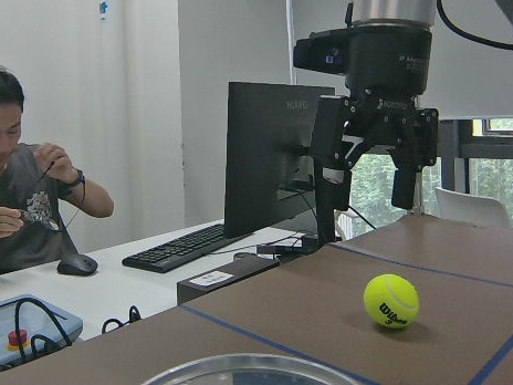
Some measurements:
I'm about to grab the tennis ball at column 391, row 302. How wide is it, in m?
~0.067 meters
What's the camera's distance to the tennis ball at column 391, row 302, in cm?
~64.9 centimeters
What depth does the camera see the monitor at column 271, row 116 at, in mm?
~1130 millimeters
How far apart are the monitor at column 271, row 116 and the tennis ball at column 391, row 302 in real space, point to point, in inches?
~21.5 inches
